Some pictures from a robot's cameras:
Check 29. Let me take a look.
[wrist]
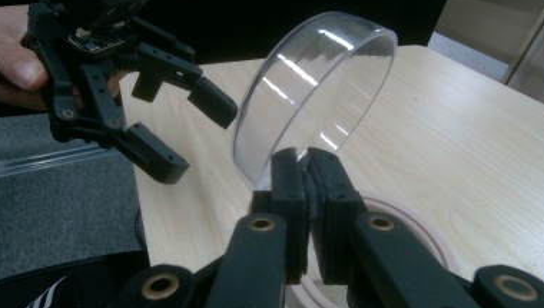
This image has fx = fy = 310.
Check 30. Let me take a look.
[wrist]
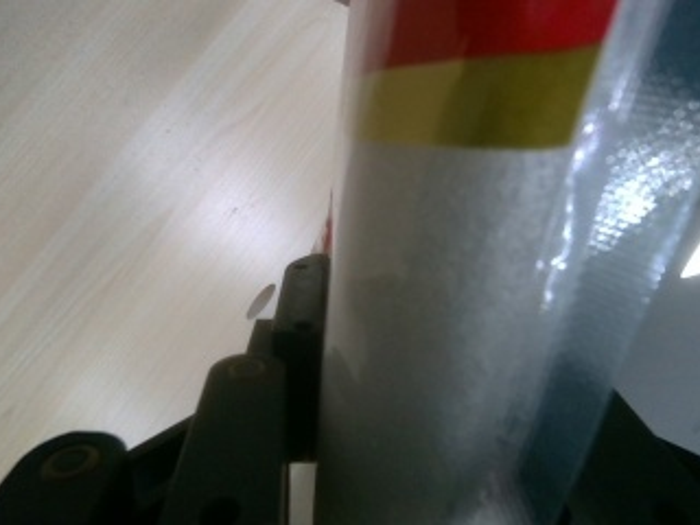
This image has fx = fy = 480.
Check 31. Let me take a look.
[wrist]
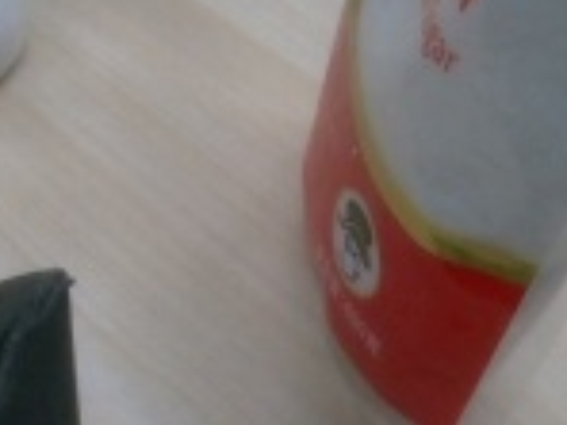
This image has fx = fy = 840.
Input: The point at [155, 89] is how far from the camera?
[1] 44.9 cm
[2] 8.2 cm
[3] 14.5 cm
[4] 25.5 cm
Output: [4]
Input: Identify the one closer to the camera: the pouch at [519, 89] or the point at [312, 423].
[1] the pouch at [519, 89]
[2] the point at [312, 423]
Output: [1]
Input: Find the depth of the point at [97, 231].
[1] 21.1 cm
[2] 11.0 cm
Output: [1]
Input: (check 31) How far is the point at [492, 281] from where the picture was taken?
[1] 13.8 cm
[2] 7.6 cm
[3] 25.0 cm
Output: [1]
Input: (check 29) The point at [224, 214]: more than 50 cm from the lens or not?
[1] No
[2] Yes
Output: [1]
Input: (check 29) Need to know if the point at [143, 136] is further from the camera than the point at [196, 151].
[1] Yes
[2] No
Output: [2]
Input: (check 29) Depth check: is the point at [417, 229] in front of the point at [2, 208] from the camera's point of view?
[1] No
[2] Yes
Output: [2]
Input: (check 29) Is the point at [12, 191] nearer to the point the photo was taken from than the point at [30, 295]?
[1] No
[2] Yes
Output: [1]
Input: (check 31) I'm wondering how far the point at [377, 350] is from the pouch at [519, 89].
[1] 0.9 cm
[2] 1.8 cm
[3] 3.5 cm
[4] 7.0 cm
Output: [4]
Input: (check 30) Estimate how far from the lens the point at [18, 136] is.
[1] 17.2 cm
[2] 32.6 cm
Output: [1]
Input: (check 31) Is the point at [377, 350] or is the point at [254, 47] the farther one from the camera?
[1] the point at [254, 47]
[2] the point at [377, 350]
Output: [1]
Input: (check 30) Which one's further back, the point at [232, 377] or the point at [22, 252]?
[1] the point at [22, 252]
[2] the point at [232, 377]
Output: [1]
